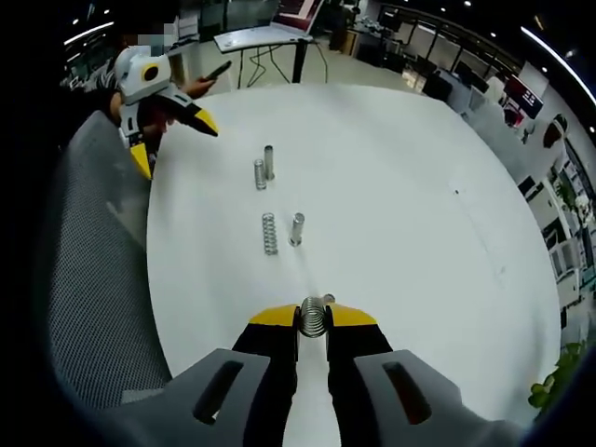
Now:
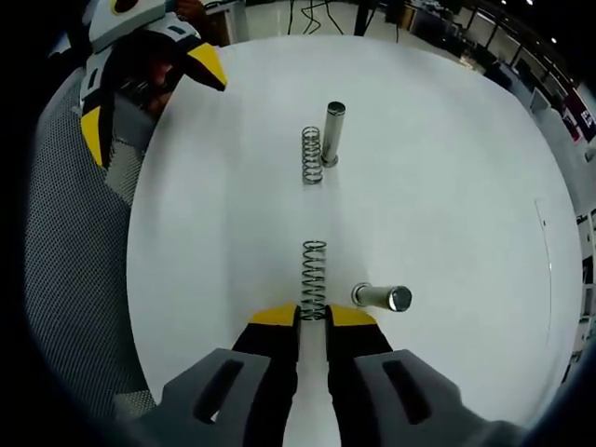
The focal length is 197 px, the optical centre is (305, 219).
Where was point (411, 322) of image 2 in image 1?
[328, 254]
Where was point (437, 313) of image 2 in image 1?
[346, 250]
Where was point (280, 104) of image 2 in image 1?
[241, 147]
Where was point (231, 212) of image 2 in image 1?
[219, 208]
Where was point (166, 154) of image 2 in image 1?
[170, 180]
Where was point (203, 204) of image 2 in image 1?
[202, 206]
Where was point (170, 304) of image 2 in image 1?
[184, 264]
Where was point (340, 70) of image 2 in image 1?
[278, 117]
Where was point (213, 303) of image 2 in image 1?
[213, 256]
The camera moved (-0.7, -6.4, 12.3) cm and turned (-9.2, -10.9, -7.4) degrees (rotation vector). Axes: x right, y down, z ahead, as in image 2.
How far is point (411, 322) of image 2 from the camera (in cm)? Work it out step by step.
In image 1: (328, 254)
Lens distortion: too large to triangulate
Depth ≈ 11.6 cm
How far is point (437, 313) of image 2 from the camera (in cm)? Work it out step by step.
In image 1: (346, 250)
Lens distortion: too large to triangulate
Depth ≈ 11.7 cm
